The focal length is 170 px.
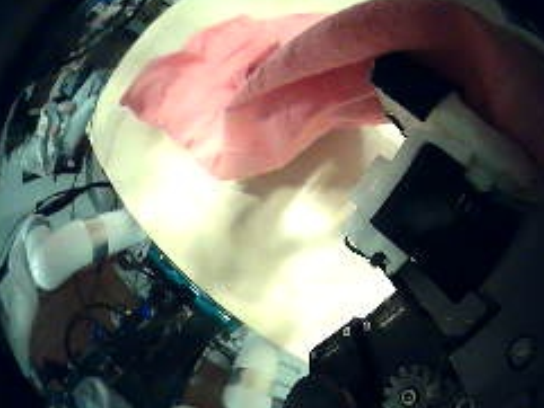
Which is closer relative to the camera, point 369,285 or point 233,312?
point 369,285

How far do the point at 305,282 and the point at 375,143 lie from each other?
25.4 centimetres

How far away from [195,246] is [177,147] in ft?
0.618

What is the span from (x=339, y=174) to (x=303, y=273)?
0.172 meters

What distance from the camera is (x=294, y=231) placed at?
26.3 cm

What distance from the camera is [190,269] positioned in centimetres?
31.9

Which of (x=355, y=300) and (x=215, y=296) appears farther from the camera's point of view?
(x=215, y=296)

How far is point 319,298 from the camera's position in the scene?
266mm

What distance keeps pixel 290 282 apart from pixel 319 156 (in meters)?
0.214

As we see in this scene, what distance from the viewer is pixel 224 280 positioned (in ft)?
0.996

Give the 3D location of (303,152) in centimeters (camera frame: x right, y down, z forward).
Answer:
(4.5, -7.8, 24.7)

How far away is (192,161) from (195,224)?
0.113 meters

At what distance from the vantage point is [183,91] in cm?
23.7

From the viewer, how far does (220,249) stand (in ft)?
0.974

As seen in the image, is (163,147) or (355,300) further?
(163,147)

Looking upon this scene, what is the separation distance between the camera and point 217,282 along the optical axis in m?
0.308

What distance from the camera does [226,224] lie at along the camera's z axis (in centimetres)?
28.8

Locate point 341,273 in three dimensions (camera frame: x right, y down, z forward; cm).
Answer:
(11.5, 11.6, 25.2)

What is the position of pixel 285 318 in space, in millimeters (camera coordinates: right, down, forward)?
(21, 223, 285)

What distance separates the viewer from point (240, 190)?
0.275 m

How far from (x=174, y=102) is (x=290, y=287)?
0.370 m
